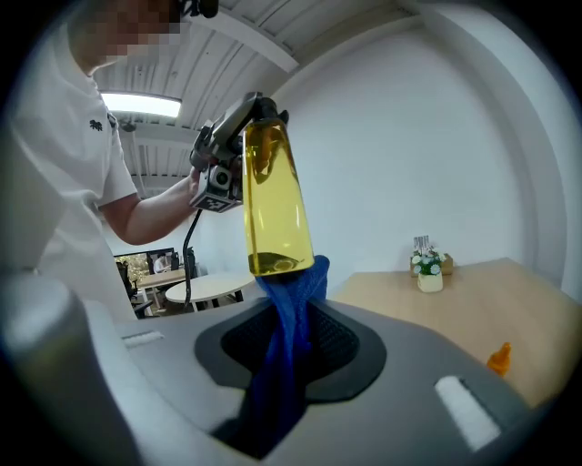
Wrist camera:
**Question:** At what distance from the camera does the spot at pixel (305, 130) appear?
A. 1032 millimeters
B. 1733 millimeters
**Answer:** A

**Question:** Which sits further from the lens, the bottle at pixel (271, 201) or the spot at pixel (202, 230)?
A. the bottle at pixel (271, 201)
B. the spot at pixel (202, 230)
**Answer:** B

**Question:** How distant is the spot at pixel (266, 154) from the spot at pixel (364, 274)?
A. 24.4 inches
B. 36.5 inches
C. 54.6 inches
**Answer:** B

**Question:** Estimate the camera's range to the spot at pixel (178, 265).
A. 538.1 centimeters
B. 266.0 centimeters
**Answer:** B

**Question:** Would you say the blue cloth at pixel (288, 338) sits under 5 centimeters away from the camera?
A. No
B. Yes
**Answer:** A

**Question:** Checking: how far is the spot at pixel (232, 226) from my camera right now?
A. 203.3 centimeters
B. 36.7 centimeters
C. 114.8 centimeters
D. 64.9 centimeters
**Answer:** A

